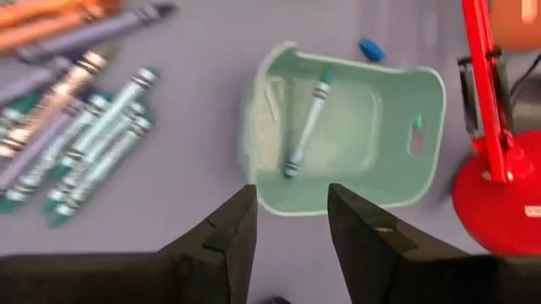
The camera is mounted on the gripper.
Q: From the pale teal plastic tray at (406, 101), how far is the spot at (497, 183)? Roughly is fine. Tell me briefly.
A: Roughly 6in.
Q: Is the spot at (204, 191) or the spot at (489, 177) the nearer one? Tell me briefly.
A: The spot at (204, 191), it seems.
Q: Tell me how far into the scene the spot at (135, 71) sits, measured from the camera. Roughly is fine. Answer in a sentence.
A: Its depth is about 7in.
Q: How far away from the viewer does the pale teal plastic tray at (406, 101) sit? Roughly is fine. Answer in a sentence.
A: Its depth is about 9in.
Q: How far is the spot at (372, 192) to the spot at (135, 71)? Roughly is fine. Answer in a sentence.
A: That's roughly 8in.
